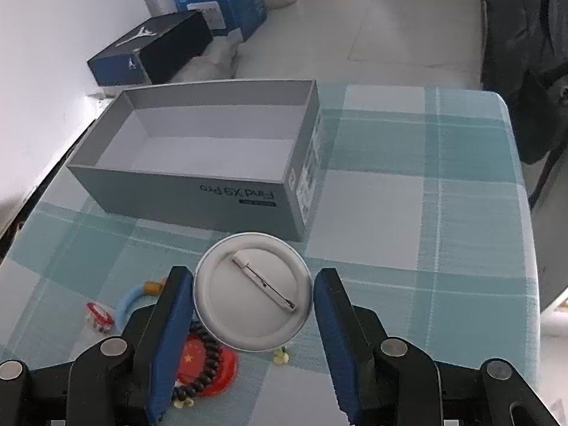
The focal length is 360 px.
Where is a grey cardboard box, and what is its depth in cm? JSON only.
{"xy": [228, 156], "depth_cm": 30.5}
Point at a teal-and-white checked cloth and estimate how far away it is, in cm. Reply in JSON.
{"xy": [420, 217], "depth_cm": 22.4}
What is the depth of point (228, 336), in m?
0.11
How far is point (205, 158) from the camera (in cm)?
31.0
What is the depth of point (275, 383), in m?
0.18
